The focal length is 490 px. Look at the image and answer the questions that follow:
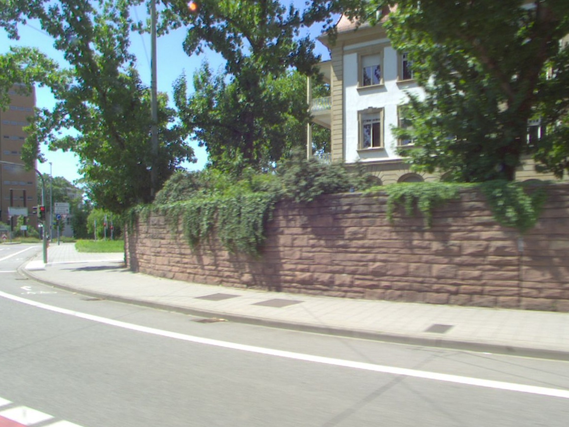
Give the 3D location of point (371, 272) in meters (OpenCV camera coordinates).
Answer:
(1.99, 1.30, 10.99)

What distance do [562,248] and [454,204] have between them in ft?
7.16

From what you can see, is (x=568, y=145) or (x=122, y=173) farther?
(x=122, y=173)

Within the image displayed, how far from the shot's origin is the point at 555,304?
29.1 feet

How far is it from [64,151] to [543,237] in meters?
21.2

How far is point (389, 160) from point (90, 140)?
19212 mm

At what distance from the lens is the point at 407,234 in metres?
10.5

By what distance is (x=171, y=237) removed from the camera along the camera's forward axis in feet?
54.6

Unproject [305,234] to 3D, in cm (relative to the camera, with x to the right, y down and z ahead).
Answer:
(53, 50, 1216)

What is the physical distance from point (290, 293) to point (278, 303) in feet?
4.84

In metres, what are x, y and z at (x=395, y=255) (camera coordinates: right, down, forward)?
(2.47, 0.90, 10.66)

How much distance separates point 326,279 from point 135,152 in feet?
44.7

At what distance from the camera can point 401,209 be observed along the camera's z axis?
1060cm

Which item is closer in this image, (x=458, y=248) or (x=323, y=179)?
(x=458, y=248)

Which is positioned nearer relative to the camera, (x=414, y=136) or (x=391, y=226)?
(x=391, y=226)

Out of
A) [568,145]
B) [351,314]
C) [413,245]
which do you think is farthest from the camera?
[568,145]

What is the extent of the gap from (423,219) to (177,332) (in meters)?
5.51

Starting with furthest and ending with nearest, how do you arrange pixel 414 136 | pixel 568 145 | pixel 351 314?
1. pixel 568 145
2. pixel 414 136
3. pixel 351 314

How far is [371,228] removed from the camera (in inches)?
434

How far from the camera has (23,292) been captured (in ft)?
47.5

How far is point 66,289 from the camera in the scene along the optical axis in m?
15.6

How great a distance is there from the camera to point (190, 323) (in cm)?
952

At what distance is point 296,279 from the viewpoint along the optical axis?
1231cm
